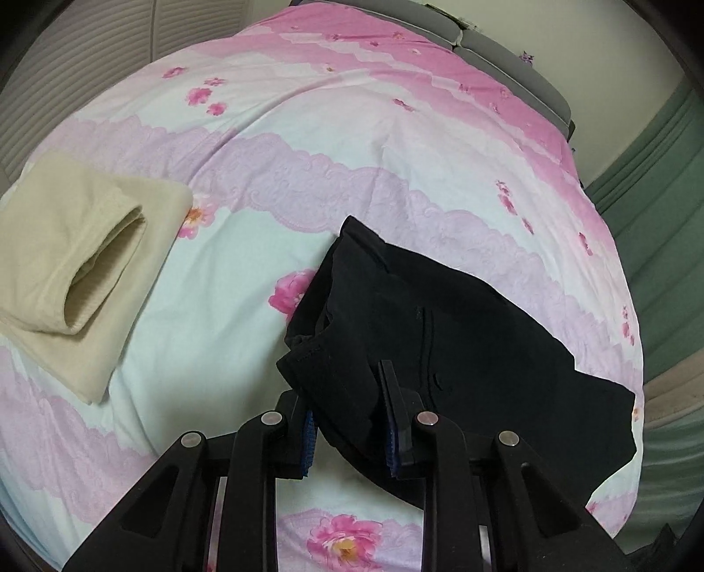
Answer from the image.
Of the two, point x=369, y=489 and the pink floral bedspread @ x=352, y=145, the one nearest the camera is point x=369, y=489.
